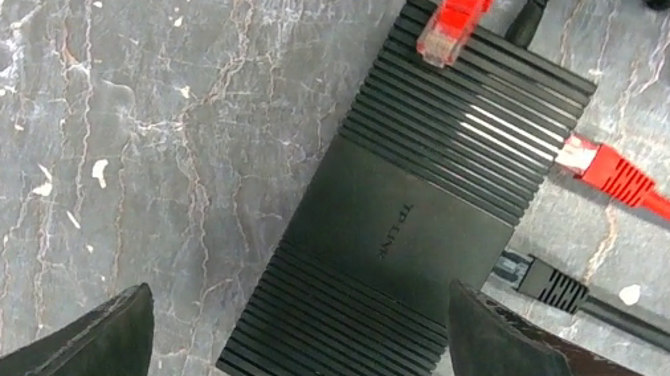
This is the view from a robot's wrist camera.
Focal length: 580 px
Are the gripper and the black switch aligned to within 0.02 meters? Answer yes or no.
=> No.
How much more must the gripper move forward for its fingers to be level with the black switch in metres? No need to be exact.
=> ~0.03 meters.
